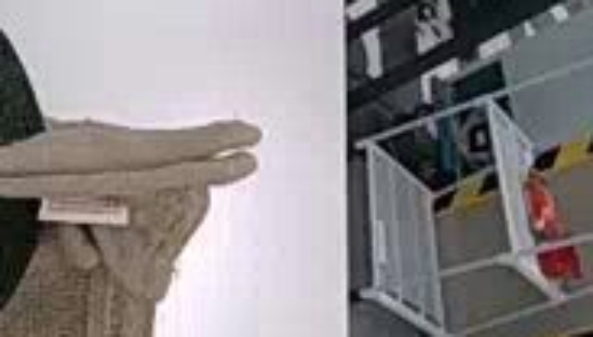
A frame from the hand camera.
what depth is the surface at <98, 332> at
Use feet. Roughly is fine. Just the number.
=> 1
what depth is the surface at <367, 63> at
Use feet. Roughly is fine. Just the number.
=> 9
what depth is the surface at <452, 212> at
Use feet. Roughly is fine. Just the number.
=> 8
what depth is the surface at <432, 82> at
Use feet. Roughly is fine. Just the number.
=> 9
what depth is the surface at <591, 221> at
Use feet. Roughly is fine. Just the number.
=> 7
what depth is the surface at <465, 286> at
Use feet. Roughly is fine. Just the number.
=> 7
